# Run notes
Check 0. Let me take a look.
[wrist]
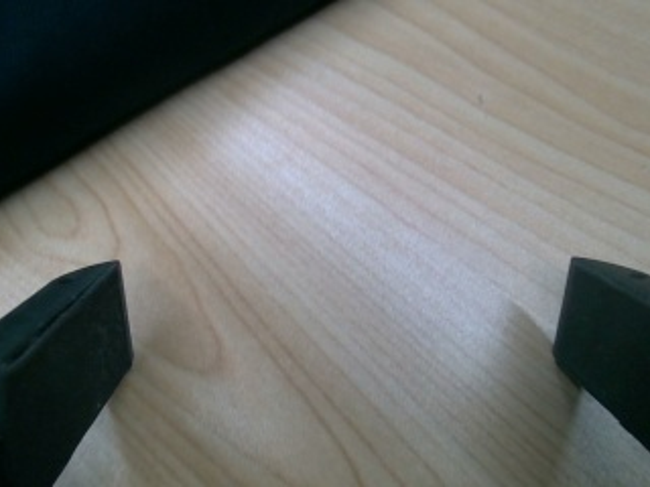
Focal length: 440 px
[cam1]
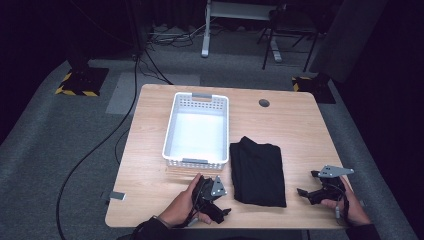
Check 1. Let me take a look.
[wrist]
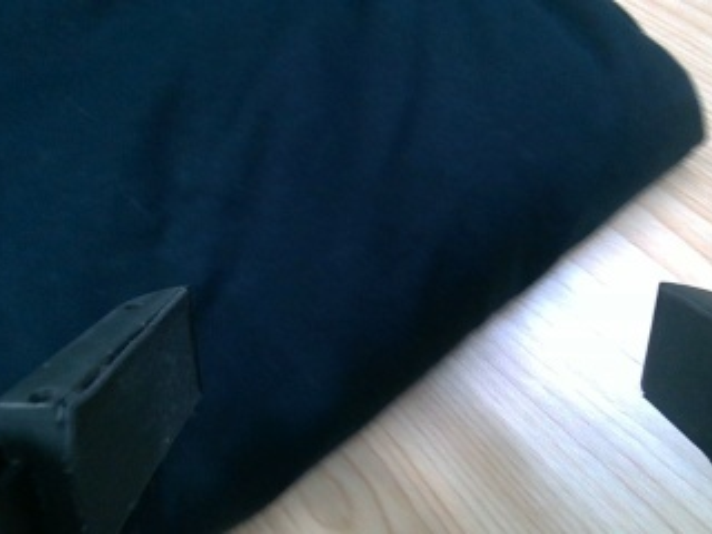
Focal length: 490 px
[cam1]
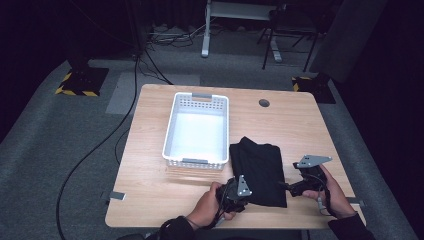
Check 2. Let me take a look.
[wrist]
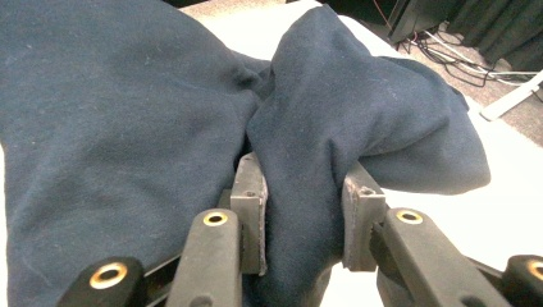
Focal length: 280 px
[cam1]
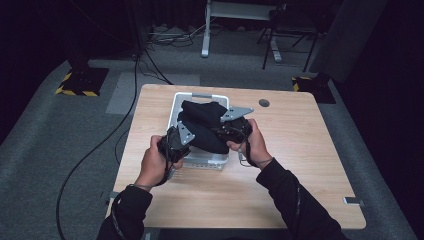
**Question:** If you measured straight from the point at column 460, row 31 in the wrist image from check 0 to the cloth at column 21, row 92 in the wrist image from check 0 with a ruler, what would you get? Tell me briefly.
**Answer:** Best guess: 12.5 centimeters.

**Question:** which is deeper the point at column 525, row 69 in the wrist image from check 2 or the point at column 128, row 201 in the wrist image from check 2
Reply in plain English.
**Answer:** the point at column 525, row 69 in the wrist image from check 2

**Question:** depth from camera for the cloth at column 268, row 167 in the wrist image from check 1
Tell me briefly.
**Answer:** Close to 13.2 centimeters.

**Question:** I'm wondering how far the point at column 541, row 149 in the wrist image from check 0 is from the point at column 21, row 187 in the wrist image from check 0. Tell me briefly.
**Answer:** Best guess: 13.9 centimeters.

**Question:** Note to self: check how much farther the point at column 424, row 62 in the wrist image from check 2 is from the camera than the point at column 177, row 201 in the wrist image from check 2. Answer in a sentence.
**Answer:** It's 152.9 centimeters deeper.

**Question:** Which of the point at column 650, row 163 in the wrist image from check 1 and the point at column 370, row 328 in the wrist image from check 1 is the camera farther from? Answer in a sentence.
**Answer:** The farther one is the point at column 650, row 163 in the wrist image from check 1.

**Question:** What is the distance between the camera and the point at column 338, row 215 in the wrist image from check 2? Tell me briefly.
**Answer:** 8.7 centimeters, roughly.

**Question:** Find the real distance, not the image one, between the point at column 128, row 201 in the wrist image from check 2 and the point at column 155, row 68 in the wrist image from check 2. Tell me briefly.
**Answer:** roughly 5.2 centimeters

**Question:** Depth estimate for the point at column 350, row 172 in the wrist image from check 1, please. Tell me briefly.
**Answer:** About 12.8 centimeters.

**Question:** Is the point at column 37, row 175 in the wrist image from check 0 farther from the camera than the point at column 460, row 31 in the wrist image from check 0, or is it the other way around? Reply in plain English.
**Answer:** the point at column 460, row 31 in the wrist image from check 0

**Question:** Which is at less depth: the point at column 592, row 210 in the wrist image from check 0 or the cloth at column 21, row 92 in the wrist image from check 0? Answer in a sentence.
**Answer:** It's the cloth at column 21, row 92 in the wrist image from check 0.

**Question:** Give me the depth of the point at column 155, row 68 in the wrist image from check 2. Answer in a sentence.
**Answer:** Its depth is about 10.6 centimeters.

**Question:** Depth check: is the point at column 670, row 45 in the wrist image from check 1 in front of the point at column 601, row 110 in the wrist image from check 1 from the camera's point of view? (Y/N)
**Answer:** N

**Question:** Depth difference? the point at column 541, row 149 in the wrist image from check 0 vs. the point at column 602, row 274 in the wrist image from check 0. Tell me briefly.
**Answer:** About 4.8 centimeters.

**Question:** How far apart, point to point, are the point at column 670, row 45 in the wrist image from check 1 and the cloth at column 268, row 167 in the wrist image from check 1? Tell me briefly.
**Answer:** ~16.6 centimeters

